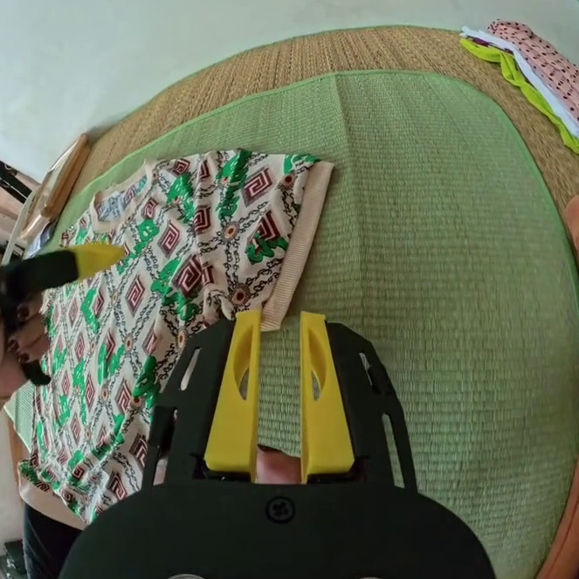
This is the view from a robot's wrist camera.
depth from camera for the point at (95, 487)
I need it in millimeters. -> 205 millimeters
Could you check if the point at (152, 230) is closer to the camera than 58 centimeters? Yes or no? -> yes
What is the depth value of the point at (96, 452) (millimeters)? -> 219 millimeters
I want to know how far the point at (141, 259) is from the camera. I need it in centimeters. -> 30 centimeters
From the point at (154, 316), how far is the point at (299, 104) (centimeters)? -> 34 centimeters
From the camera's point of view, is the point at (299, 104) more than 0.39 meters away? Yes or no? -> no
